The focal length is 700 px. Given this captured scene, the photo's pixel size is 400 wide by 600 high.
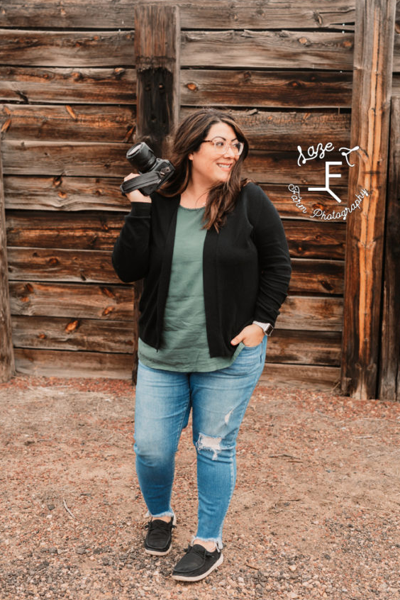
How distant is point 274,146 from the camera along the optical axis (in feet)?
17.0

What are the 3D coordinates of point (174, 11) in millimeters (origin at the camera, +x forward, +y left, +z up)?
(5010, 185, 2056)

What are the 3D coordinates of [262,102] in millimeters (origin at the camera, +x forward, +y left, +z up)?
(5154, -456, 1451)

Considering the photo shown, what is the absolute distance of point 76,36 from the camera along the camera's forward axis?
17.1 ft

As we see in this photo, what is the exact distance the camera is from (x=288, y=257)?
2927 millimetres

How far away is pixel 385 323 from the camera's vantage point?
5.18 metres

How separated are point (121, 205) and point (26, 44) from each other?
1.38m

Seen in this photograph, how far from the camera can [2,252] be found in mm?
5378

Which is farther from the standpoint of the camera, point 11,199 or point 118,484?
point 11,199

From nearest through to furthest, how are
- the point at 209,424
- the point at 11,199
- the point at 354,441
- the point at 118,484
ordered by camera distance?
the point at 209,424
the point at 118,484
the point at 354,441
the point at 11,199

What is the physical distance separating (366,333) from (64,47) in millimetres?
3107

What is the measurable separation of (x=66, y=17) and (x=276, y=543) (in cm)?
400

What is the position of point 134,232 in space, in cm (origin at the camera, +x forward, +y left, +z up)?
(275, 26, 27)

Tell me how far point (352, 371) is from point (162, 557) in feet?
8.48

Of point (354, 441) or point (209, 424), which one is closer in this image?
point (209, 424)

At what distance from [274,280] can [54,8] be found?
341 cm

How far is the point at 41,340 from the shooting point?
5.62 meters

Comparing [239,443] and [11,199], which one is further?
[11,199]

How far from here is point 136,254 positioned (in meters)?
2.78

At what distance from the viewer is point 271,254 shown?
287cm

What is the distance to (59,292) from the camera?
217 inches

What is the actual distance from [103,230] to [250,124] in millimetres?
1369

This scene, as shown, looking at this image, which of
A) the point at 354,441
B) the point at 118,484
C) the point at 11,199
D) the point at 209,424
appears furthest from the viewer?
the point at 11,199
